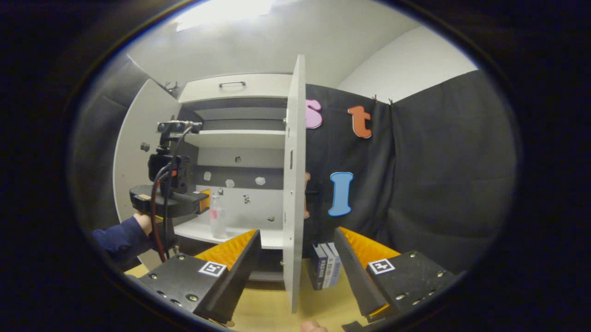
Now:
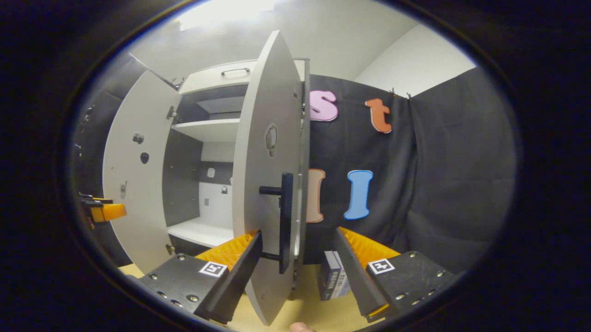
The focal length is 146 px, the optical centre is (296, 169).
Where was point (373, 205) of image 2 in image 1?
[354, 203]
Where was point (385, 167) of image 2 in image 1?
[365, 169]
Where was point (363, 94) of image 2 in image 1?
[346, 102]
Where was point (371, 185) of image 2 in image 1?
[352, 185]
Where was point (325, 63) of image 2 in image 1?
[313, 67]
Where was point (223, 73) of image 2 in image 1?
[221, 85]
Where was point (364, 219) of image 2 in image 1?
[346, 216]
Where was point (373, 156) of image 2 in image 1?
[353, 159]
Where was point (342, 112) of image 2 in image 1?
[326, 119]
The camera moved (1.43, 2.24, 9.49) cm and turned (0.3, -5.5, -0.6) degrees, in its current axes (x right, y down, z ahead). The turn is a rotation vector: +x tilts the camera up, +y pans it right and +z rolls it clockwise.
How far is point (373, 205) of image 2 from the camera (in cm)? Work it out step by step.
Same point in image 1: (354, 203)
Lens distortion: too large to triangulate
Estimated depth ≈ 76.1 cm
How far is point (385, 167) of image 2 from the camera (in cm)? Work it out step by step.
Same point in image 1: (365, 169)
Lens distortion: too large to triangulate
Estimated depth ≈ 74.1 cm
